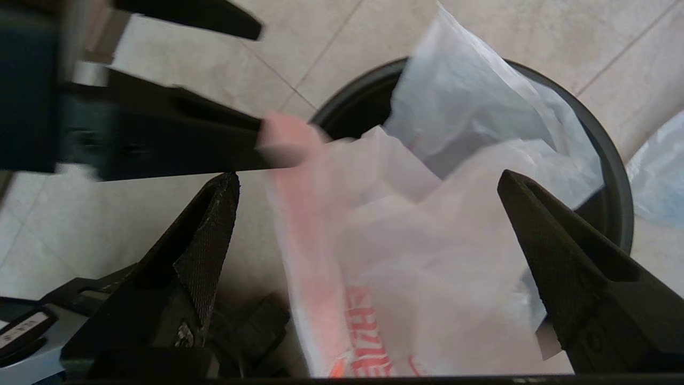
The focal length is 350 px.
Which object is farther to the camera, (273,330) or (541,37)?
(273,330)

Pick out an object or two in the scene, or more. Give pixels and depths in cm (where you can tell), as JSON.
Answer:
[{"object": "bin", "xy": [620, 176], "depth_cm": 21.3}, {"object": "new bag", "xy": [427, 256]}]

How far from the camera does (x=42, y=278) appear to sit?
0.756 metres

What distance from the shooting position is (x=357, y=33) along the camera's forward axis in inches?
19.38

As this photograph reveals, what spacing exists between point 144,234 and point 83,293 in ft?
0.786

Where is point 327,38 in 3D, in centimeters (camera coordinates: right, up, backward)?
(-2.3, 22.9, -50.5)

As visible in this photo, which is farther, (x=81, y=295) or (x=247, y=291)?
(x=247, y=291)

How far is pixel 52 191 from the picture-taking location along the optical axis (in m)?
0.693

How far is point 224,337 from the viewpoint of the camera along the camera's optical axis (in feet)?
1.536

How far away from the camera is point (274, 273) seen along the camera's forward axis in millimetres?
607

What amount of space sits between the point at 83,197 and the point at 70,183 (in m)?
0.038

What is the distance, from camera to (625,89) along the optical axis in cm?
40.4

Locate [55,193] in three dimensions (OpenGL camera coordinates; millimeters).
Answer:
(-581, 1, -689)

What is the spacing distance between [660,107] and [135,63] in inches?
30.63

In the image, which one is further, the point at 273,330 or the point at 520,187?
the point at 273,330

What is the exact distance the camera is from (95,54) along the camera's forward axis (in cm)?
59.2

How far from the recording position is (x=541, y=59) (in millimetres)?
426

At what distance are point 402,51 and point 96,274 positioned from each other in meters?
0.736
